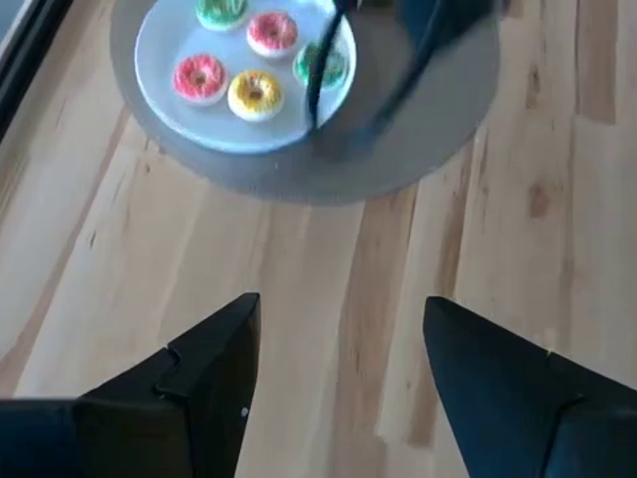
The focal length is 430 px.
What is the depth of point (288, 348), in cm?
35.4
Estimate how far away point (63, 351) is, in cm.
33.6
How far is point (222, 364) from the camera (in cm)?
7.0
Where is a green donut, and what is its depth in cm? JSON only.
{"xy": [337, 61], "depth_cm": 40.0}
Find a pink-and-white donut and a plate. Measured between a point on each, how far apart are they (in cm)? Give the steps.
Pink-and-white donut: at (198, 73), depth: about 38.9 cm
Plate: at (174, 39), depth: about 41.2 cm
Gap across the image: about 5.2 cm
Depth gap = 41.2 - 38.9 = 2.3 cm
Straight-line distance = sqrt(gap across the image^2 + depth gap^2) = sqrt(5.2^2 + 2.3^2) = 5.7 cm
